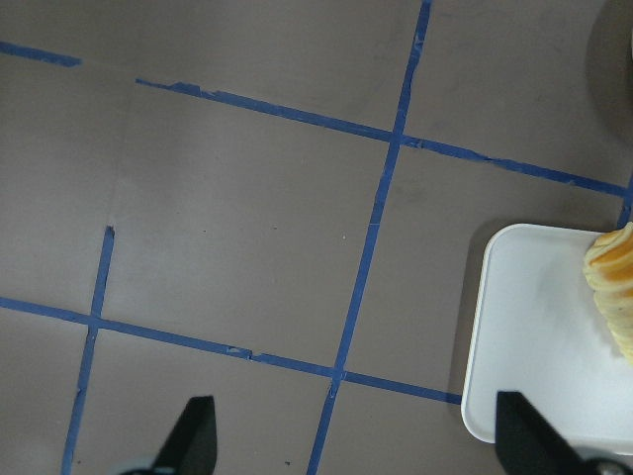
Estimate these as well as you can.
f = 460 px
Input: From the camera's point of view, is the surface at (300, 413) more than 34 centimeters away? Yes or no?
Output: Yes.
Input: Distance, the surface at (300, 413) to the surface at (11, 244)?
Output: From the surface at (300, 413) to the surface at (11, 244) it is 32.7 centimeters.
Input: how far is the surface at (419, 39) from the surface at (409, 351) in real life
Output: In the real scene, the surface at (409, 351) and the surface at (419, 39) are separated by 30.1 centimeters, point to point.
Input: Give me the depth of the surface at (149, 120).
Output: The range from the camera to the surface at (149, 120) is 43.2 centimeters.
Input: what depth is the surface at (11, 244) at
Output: The estimated depth of the surface at (11, 244) from the camera is 44.2 centimeters.
